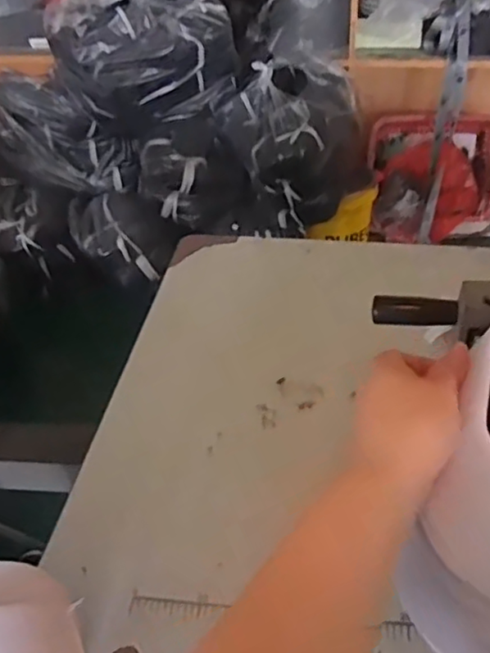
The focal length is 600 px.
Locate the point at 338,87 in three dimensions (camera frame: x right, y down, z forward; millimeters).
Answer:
(246, -622, 1617)

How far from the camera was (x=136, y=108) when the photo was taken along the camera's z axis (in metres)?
1.597

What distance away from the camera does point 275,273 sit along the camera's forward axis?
0.750 meters

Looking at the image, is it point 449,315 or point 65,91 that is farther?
point 65,91

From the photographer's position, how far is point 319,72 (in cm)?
162.6

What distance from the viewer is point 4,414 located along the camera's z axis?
161.2 cm

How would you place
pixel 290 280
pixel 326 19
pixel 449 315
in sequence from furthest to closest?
pixel 326 19, pixel 290 280, pixel 449 315

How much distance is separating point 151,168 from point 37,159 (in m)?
0.297

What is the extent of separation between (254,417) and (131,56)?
1.272m

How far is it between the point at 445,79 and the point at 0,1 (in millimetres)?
1213

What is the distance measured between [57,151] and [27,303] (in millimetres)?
423

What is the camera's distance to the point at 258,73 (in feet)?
5.268

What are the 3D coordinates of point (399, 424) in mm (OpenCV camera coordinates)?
(84, 53, 318)

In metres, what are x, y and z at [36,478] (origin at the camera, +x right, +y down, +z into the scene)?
(-0.408, 0.300, 1.193)

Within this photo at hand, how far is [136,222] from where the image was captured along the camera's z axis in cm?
170.5

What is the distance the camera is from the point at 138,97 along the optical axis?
5.191 ft

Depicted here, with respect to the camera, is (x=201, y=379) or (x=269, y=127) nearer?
(x=201, y=379)

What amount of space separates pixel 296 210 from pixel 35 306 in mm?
724

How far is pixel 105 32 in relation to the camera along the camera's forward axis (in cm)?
155.4

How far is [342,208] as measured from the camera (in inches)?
67.37

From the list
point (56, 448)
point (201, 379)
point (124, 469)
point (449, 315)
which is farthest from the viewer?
point (56, 448)

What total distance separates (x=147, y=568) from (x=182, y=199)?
4.428ft

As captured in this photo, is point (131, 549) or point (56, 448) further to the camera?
point (56, 448)
